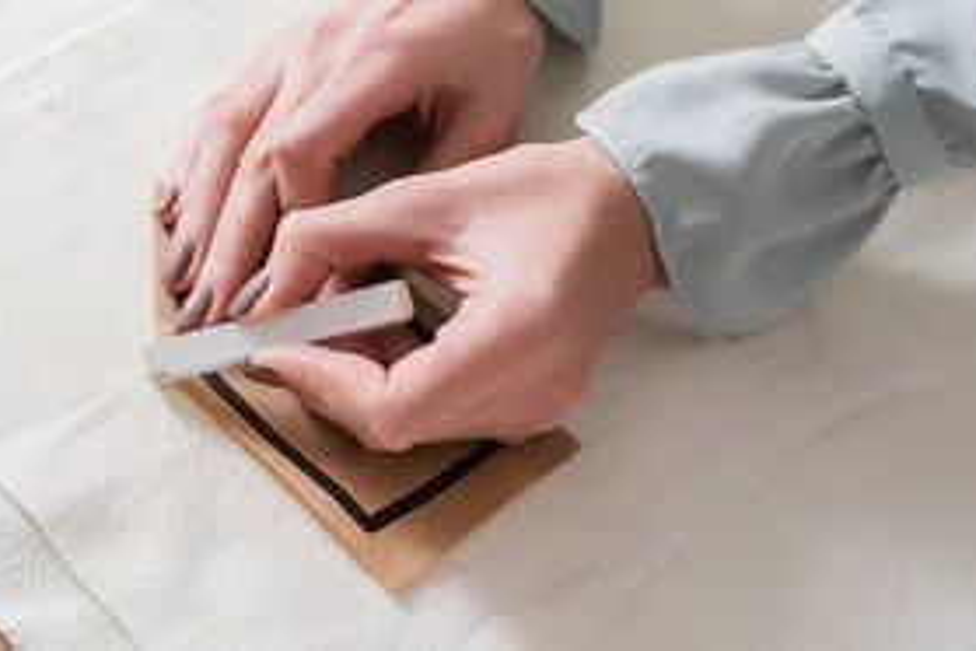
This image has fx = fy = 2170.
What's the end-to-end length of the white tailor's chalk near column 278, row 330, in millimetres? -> 85
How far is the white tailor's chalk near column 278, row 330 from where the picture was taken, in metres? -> 0.669
